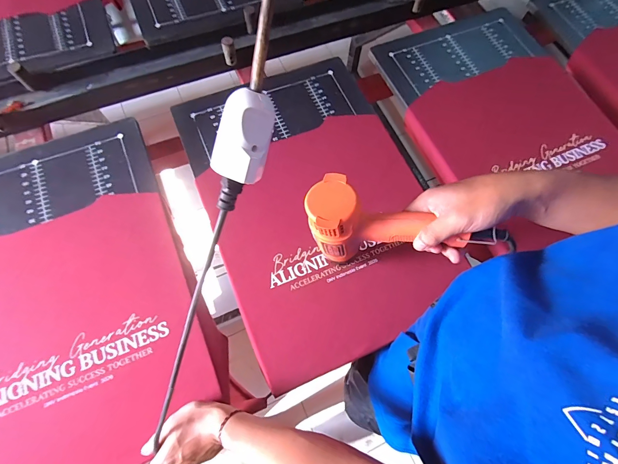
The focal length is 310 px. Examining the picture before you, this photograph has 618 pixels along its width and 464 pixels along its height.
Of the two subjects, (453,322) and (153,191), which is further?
(153,191)

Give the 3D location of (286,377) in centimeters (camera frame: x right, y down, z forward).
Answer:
(-3.6, 22.8, 48.7)

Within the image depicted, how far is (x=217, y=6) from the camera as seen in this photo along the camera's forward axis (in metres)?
0.779

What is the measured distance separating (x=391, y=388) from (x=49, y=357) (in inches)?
20.96

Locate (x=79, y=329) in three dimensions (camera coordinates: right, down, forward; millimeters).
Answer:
(-370, 157, 500)

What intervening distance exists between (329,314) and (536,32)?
3.069ft

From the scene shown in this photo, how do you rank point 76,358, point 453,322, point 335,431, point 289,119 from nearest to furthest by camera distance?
point 453,322 < point 76,358 < point 289,119 < point 335,431

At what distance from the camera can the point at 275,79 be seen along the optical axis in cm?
70.6

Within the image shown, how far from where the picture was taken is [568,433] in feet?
0.593

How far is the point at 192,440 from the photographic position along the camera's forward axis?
0.422 meters

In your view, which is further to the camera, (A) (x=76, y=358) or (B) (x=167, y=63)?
(B) (x=167, y=63)

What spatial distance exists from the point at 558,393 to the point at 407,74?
712mm

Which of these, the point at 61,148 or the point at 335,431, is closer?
the point at 61,148

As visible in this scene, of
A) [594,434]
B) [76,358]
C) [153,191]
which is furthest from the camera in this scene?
[153,191]

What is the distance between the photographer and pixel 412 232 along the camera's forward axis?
0.357 meters

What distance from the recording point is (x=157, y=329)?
50.3 centimetres

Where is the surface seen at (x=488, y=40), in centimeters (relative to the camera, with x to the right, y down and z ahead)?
(45.0, -48.0, 77.6)

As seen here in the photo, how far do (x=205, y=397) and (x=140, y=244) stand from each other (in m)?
0.283

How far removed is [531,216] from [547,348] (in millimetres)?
171

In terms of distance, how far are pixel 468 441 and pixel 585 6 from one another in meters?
1.161

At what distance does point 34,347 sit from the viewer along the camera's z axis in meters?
0.491

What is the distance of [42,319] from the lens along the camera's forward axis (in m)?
0.507

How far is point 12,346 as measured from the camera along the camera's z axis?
1.612ft
